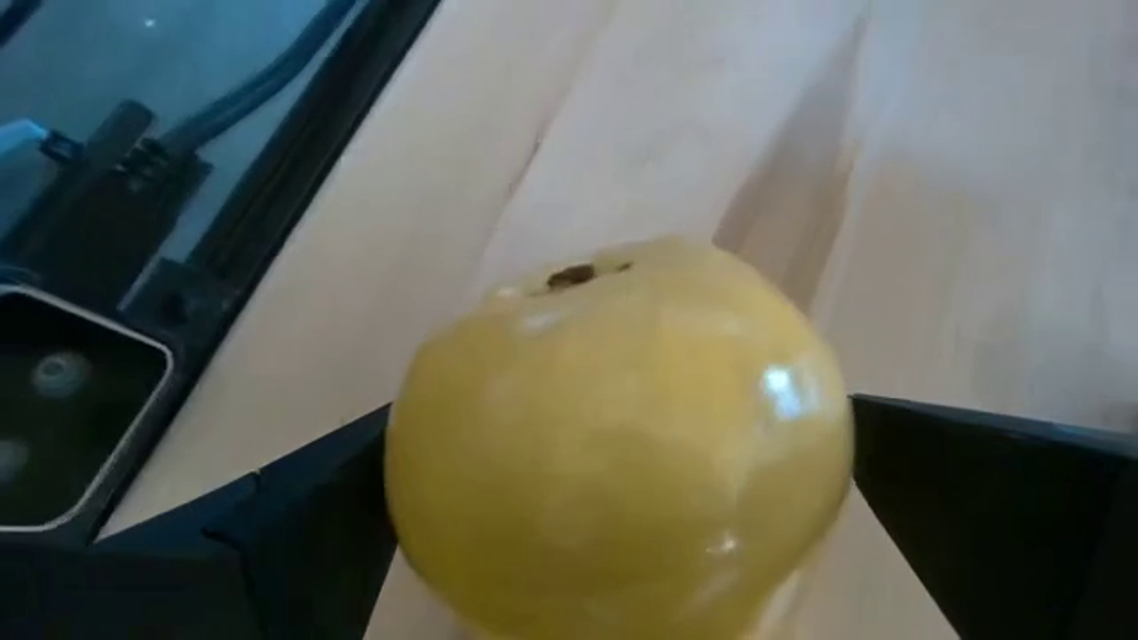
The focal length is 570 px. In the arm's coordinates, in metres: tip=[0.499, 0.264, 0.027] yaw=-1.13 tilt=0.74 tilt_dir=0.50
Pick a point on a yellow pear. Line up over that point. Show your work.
Yellow pear: pixel (614, 436)
Going straight down, the gripper lands at: (635, 420)
Offset right in the image ≈ -0.004 m
Offset up in the image ≈ -0.011 m
Image right, in the arm's axes = (cos(yaw), sin(yaw)) = (cos(-1.13), sin(-1.13)) = (0.427, -0.904)
Image up, in the arm's axes = (-sin(yaw), cos(yaw)) = (0.904, 0.427)
Move = offset right · image right + offset up · image up = -0.004 · (0.427, -0.904) + (-0.011) · (0.904, 0.427) = (-0.012, -0.001) m
Goal = tip + move = (0.499, 0.264) + (-0.012, -0.001) = (0.487, 0.263) m
Length of the move = √((-0.012)² + (-0.001)²) = 0.012 m
Lined up to begin with (within 0.02 m)? 0.012 < 0.02, so yes
